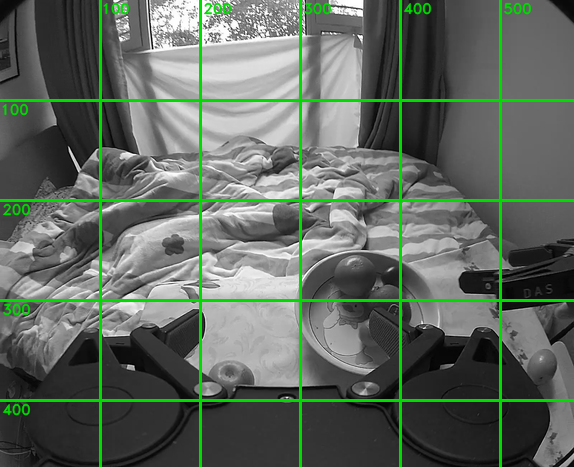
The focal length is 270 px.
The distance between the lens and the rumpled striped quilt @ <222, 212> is 0.813 meters.
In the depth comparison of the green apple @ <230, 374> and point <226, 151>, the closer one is the green apple @ <230, 374>.
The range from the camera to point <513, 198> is 0.741 meters.
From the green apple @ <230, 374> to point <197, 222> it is 0.578 meters.
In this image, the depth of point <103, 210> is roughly 0.767 meters.
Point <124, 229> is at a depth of 0.776 meters.
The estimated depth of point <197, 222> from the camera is 0.751 meters.
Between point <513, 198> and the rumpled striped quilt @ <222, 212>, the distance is 1.083 meters.
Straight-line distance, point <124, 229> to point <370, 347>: 0.822 meters.
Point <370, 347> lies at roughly 0.304 meters from the camera.
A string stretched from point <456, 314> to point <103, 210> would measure 1.020 meters.
